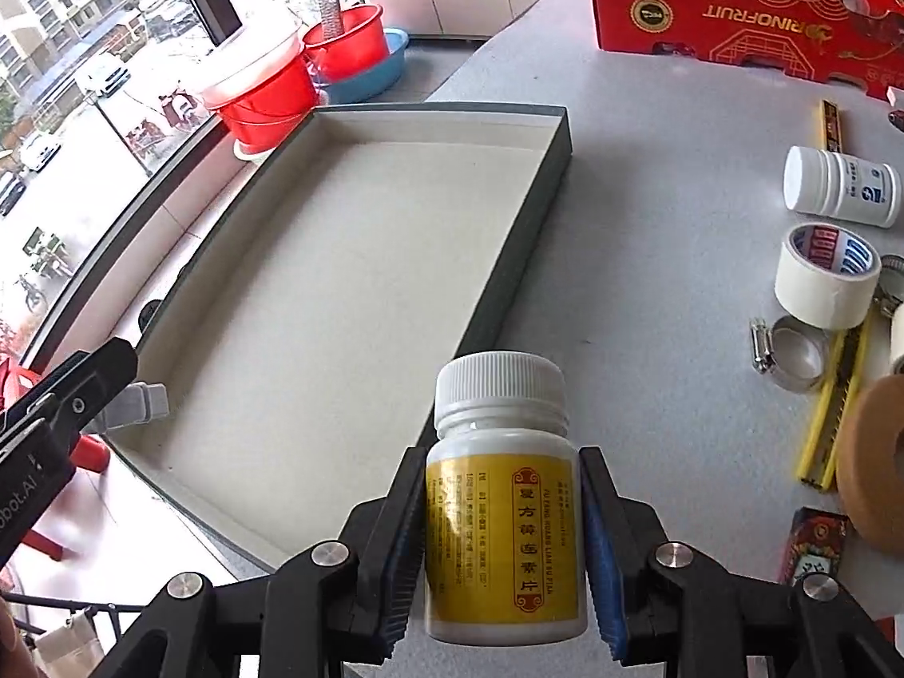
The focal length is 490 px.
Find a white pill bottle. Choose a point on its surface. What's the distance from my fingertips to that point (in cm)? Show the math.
Where the fingertips would meet: pixel (508, 471), depth ≈ 12.9 cm
White pill bottle: pixel (502, 508), depth ≈ 8.9 cm
Forward = object depth - fingertip depth = 8.9 - 12.9 = -4.0 cm
Right of the fingertips ≈ -0.1 cm
Down from the fingertips ≈ -0.4 cm
Total distance = √(forward² + right² + down²) = √((-4.0)² + (-0.1)² + (-0.4)²) = 4.0 cm
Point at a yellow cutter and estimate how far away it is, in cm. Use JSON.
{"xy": [838, 404], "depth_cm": 18.4}
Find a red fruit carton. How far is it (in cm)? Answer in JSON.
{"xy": [762, 9], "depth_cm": 27.7}
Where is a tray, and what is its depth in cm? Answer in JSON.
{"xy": [522, 236], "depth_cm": 24.5}
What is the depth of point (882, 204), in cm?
20.8
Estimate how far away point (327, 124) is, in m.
0.339
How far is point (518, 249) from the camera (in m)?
0.243
